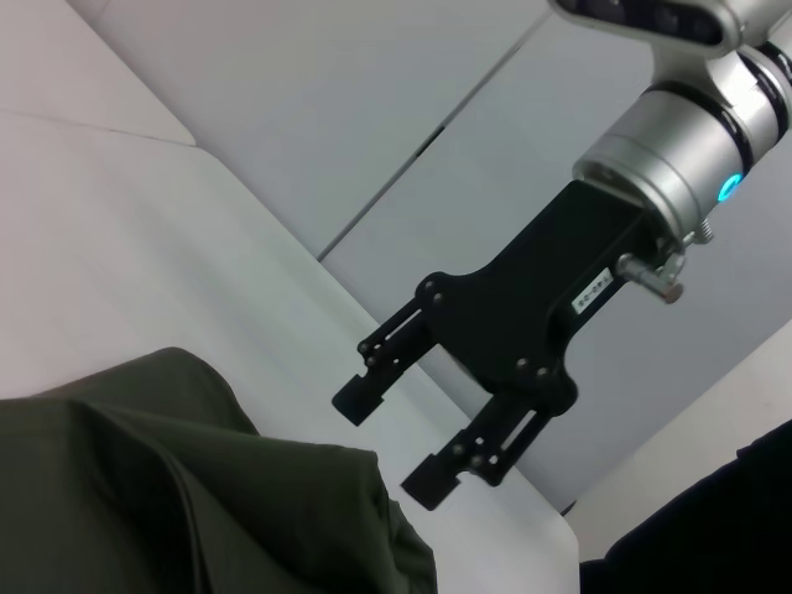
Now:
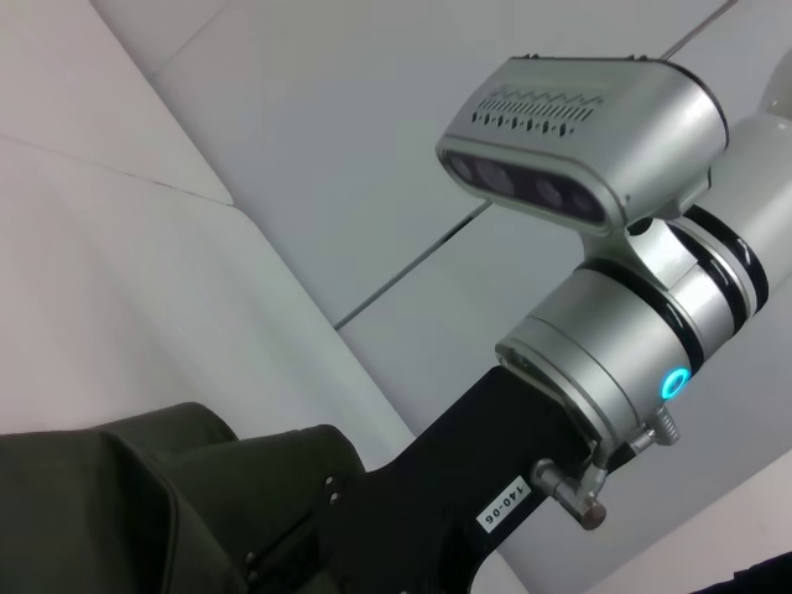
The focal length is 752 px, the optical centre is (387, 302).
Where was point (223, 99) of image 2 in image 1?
[169, 35]
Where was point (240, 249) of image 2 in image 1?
[209, 190]
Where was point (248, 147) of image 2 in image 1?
[202, 83]
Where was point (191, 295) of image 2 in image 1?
[161, 242]
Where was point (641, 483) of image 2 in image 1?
[638, 373]
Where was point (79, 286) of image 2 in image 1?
[40, 245]
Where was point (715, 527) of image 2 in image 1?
[719, 408]
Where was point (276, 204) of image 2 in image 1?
[240, 140]
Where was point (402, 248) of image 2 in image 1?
[375, 169]
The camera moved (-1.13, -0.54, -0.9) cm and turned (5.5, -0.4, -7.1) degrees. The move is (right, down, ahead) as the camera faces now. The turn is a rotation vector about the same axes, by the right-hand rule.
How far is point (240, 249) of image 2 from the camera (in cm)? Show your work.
Match in image 1: (209, 190)
Lens distortion: small
Without the rotation = (209, 190) rotated by (-5.5, 0.4, 7.1) degrees = (227, 242)
Shift in x = 227 - 240 = -13 px
Pixels from centre = 227 - 387 = -160 px
Depth = (focal length · move right - pixels from centre · move ahead) / shift = (752 · (-1.13) - (-160) · (-0.9)) / (-13) = (-849.76 - 144) / (-13) = -993.76 / (-13) = 76.4 cm
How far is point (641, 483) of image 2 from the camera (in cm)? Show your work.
Match in image 1: (638, 373)
Lens distortion: small
Without the rotation = (638, 373) rotated by (-5.5, 0.4, 7.1) degrees = (632, 478)
Shift in x = 632 - 641 = -9 px, too small to triangulate
Estimated depth ≈ 76.6 cm
